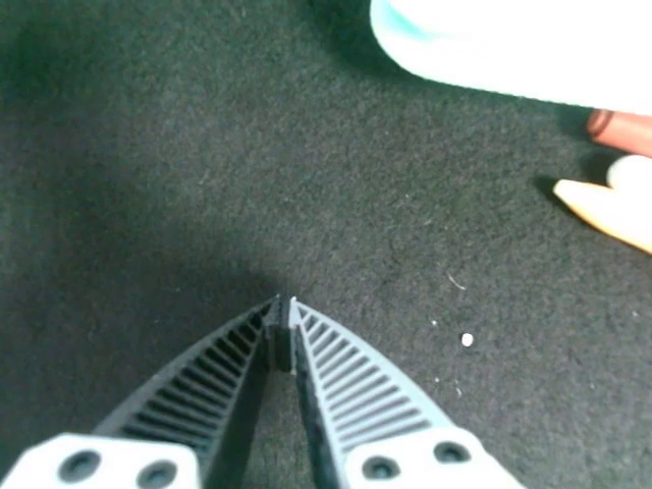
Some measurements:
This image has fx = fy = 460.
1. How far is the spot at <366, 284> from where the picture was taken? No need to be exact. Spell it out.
Fifteen centimetres
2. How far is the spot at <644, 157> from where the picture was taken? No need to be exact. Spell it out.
Thirteen centimetres
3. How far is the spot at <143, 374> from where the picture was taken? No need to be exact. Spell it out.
Fifteen centimetres
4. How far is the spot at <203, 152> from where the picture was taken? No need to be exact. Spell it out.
Sixteen centimetres
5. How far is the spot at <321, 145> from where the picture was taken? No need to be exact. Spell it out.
Fifteen centimetres
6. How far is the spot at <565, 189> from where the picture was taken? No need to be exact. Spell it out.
Fourteen centimetres
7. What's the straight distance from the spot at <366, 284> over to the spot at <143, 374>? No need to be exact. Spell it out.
Eight centimetres
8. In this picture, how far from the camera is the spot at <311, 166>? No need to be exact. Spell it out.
Fifteen centimetres
